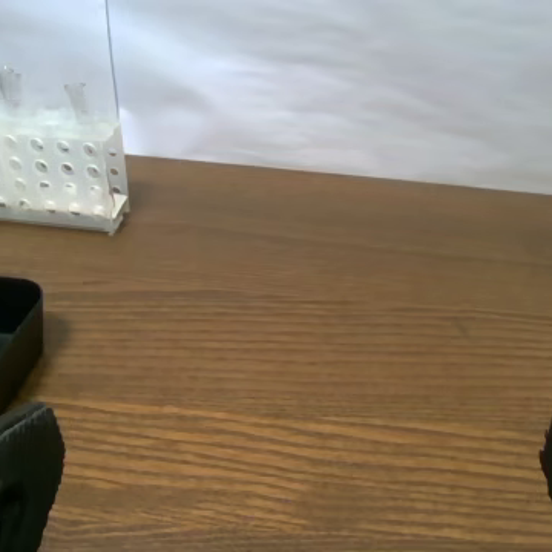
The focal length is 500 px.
**Question:** After a forward step of 50 cm, would the gripper's fingertips sit beyond the white perforated plastic rack near 5,163? Yes or no?
**Answer:** yes

**Question:** Looking at the image, are the gripper's fingertips to the left or to the right of the white perforated plastic rack near 5,163?
**Answer:** right

